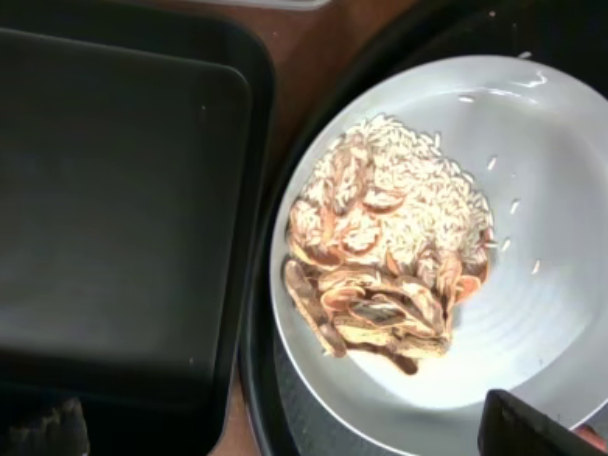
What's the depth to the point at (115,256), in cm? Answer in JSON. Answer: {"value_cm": 23.7}
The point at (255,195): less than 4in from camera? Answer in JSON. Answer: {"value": false}
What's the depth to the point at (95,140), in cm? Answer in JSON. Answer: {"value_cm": 23.2}
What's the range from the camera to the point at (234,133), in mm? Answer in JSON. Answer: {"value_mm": 237}
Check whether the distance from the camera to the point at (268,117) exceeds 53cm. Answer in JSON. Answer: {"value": false}
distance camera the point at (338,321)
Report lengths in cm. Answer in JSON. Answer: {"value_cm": 23.6}
